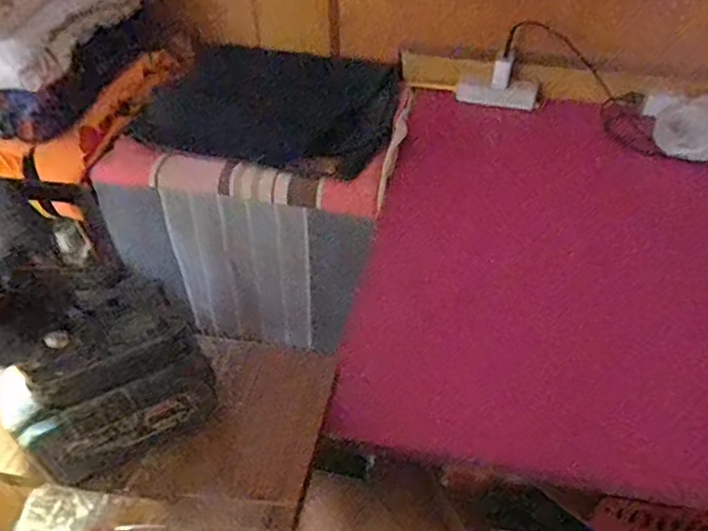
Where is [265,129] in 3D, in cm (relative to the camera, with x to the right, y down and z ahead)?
(-11.6, -17.9, 79.5)

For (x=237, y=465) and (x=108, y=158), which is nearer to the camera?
(x=237, y=465)

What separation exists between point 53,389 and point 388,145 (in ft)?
1.771

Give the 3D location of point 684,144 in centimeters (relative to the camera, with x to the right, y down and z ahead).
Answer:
(44.7, -16.4, 78.6)

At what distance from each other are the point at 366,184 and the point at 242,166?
0.162 m

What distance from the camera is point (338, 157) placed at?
75.5cm

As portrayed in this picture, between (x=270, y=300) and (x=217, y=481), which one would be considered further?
(x=270, y=300)

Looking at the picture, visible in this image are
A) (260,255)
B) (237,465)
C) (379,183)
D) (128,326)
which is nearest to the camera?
(128,326)

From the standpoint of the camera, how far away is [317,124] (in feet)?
2.577

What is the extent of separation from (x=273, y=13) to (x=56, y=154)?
14.85 inches

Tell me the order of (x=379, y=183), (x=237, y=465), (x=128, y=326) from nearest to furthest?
(x=128, y=326)
(x=237, y=465)
(x=379, y=183)

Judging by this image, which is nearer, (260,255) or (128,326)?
(128,326)

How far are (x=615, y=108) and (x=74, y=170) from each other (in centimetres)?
73.0

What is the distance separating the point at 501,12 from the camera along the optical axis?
31.75 inches

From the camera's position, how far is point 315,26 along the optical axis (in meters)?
0.903

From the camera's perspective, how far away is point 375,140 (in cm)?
79.8

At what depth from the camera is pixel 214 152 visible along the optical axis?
78.6 centimetres

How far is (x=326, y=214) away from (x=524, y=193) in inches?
11.79

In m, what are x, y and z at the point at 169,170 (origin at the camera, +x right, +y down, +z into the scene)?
(-0.234, -0.120, 0.769)

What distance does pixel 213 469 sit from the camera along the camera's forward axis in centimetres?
40.4

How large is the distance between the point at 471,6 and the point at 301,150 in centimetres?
31.3

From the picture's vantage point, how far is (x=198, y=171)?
0.764 m

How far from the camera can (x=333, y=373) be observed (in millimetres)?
459
